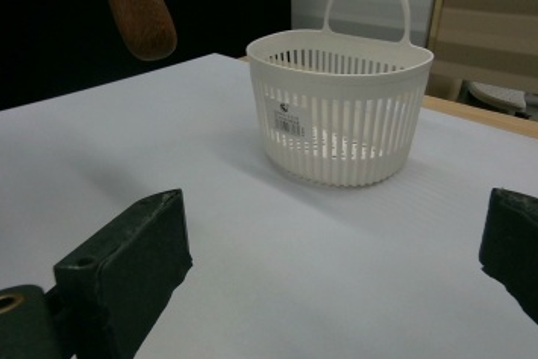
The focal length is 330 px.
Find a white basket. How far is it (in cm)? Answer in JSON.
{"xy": [340, 82], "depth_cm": 22.8}
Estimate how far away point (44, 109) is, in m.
0.44
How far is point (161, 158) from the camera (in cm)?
33.6
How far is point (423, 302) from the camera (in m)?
0.20
